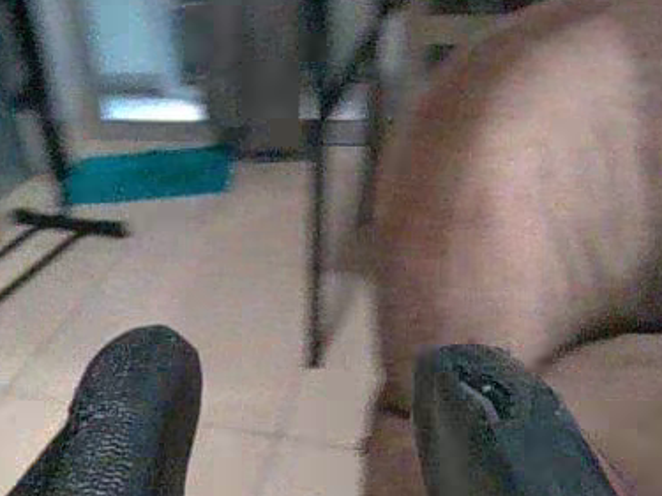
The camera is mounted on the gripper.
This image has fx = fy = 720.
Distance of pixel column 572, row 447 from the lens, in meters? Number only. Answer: 0.071
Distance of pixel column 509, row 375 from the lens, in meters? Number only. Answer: 0.083
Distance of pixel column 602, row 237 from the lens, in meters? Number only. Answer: 0.769
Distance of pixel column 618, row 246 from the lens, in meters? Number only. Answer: 0.780
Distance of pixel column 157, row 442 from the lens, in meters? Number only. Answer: 0.068
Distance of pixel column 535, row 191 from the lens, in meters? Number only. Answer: 0.705
